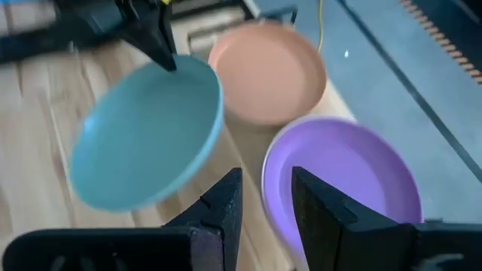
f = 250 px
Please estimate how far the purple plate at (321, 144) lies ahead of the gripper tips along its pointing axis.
Roughly 22.0 cm.
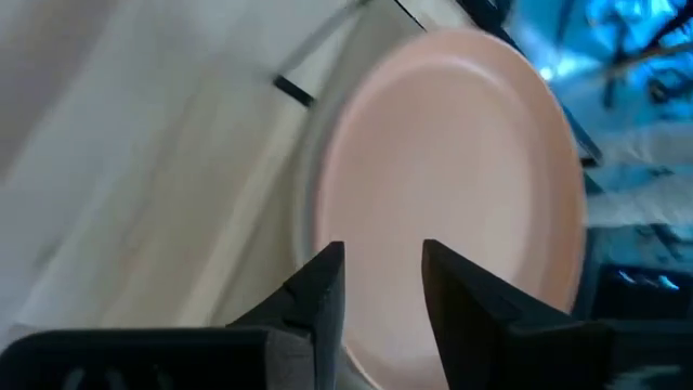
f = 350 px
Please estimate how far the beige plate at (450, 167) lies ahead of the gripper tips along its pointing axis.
Roughly 10.7 cm.
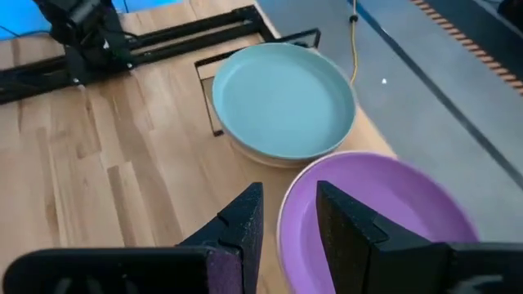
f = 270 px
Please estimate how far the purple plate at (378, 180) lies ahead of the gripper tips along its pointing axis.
Roughly 17.9 cm.
